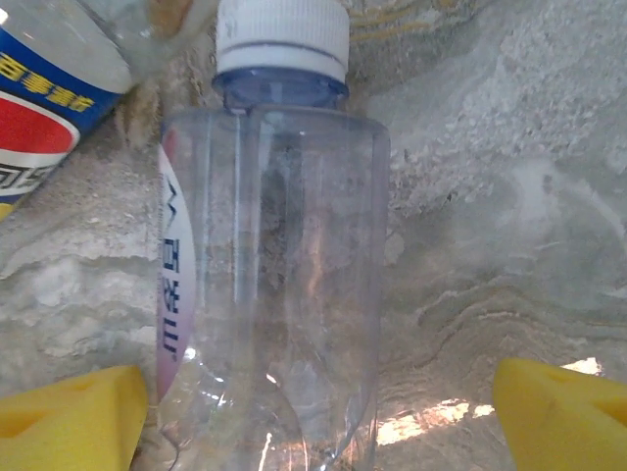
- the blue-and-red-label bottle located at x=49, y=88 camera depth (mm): 94
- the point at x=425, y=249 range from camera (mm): 116
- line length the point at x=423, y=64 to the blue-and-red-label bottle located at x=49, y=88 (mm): 101
